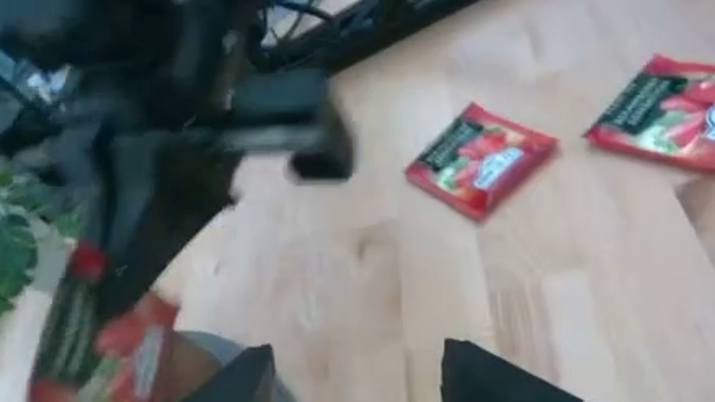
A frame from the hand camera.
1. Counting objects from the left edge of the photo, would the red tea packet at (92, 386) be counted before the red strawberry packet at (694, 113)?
yes
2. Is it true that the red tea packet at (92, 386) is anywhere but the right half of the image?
yes
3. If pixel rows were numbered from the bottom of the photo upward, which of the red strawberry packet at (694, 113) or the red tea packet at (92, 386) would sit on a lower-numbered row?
the red tea packet
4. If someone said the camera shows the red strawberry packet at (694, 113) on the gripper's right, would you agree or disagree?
agree
